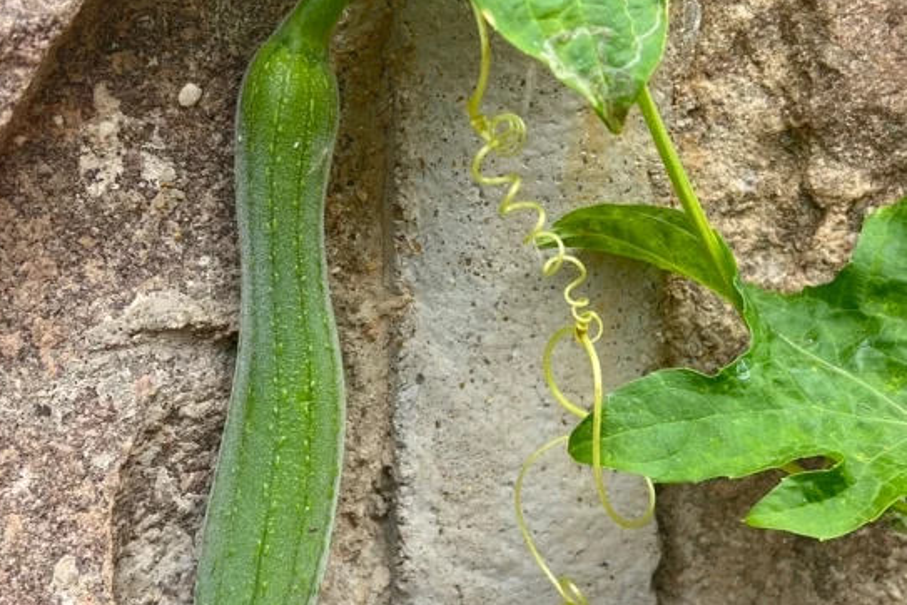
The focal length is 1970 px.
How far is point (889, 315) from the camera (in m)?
0.590
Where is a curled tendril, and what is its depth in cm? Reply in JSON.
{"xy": [578, 330], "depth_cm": 59.1}
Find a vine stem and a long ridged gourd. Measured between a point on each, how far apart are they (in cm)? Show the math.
Vine stem: pixel (682, 183), depth ≈ 56.7 cm
Long ridged gourd: pixel (264, 421), depth ≈ 56.1 cm
Difference across the image ≈ 13.8 cm
Depth difference = 56.7 - 56.1 = 0.6 cm
Straight-line distance = sqrt(difference across the image^2 + depth difference^2) = sqrt(13.8^2 + 0.6^2) = 13.8 cm
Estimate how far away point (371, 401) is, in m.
0.618
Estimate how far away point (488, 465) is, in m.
0.618
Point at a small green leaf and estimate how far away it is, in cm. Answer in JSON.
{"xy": [650, 241], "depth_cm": 59.2}
